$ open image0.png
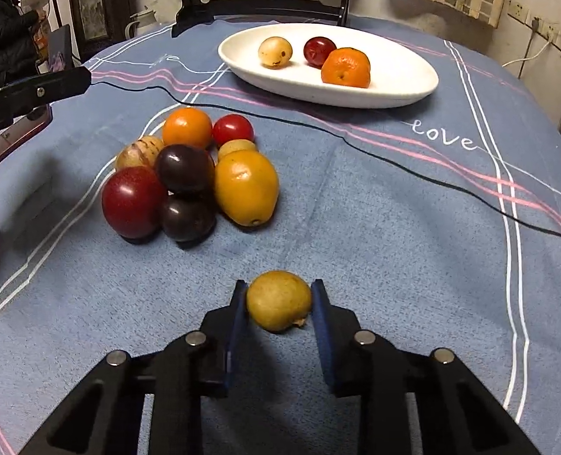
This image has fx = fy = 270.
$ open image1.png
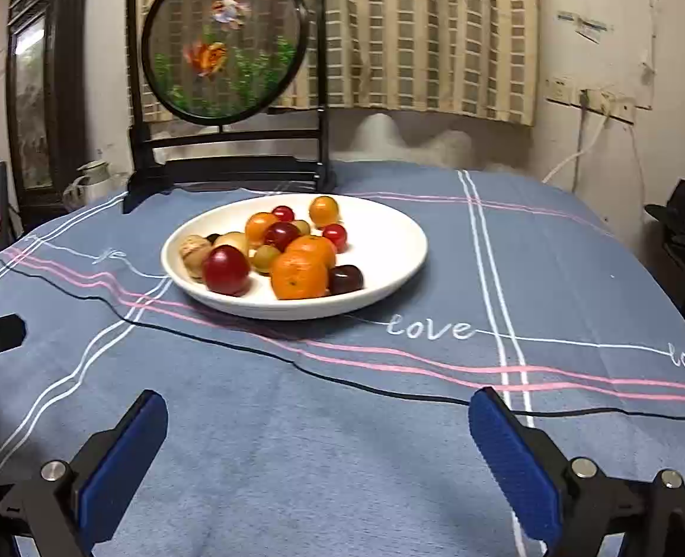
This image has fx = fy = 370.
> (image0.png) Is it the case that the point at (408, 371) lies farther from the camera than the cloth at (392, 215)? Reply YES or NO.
NO
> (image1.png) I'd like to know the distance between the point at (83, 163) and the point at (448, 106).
155.4 centimetres
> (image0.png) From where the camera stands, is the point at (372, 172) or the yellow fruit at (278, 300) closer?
The yellow fruit at (278, 300)
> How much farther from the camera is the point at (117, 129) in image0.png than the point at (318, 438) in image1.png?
2.9 centimetres
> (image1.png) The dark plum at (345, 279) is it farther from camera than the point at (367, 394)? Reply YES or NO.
YES
